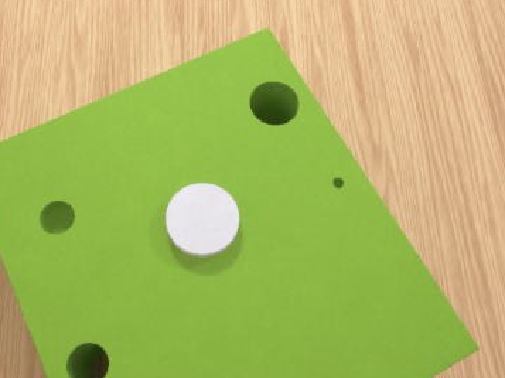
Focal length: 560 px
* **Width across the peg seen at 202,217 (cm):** 3.8
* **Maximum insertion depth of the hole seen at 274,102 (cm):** 4.9
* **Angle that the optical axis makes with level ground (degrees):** 70
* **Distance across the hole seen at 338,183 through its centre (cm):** 0.6
